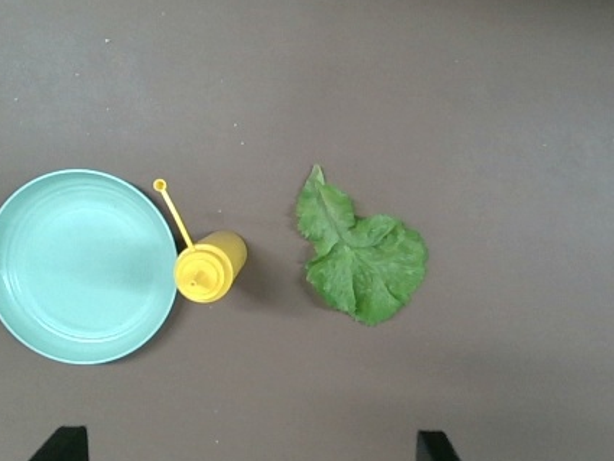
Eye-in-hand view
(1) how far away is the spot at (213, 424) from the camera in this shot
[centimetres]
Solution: Approx. 59.7 centimetres.
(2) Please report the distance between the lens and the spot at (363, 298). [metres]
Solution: Approx. 0.577 metres.
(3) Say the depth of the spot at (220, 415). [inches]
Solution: Approx. 23.5 inches.
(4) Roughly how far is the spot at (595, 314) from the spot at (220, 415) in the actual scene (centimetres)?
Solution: Approx. 41.6 centimetres.
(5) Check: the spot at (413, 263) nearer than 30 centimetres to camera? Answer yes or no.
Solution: No.
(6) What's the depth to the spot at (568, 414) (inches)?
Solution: Approx. 23.8 inches.
